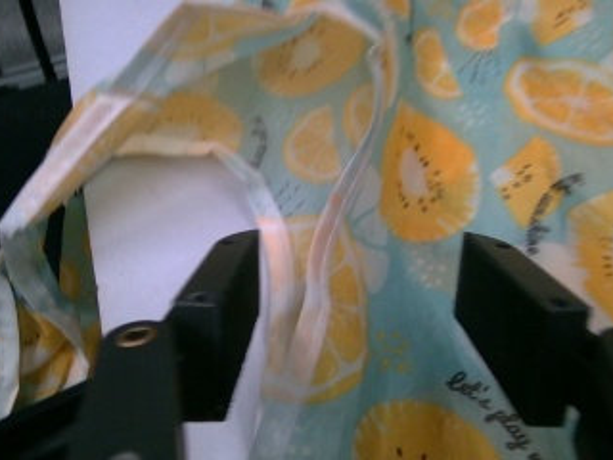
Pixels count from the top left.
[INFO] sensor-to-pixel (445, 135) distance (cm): 14.2
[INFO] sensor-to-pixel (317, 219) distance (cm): 11.6
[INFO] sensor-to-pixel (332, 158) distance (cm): 13.1
